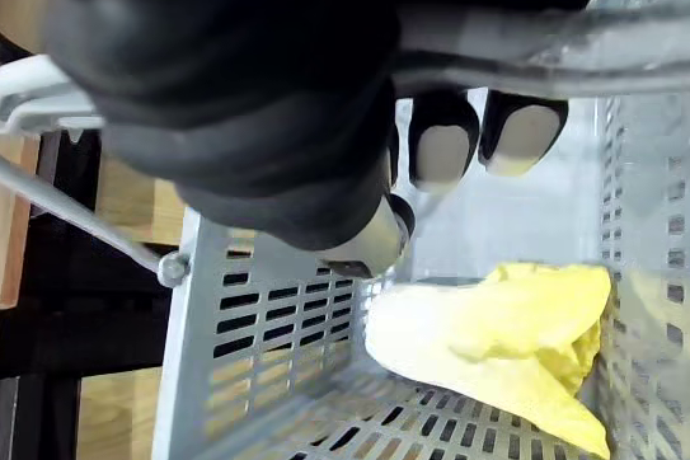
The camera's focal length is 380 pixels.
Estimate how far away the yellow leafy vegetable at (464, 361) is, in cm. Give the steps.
Physical size ≈ 15.8 cm
Edge pixels: (378, 361), (591, 361)
Apparent size = 591 − 378 = 213 px
Depth = focal length × physical size / apparent size = 380 × 15.8 / 213 = 28.2 cm
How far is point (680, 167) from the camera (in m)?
0.142
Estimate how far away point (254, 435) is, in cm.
25.0
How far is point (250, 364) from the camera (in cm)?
26.2
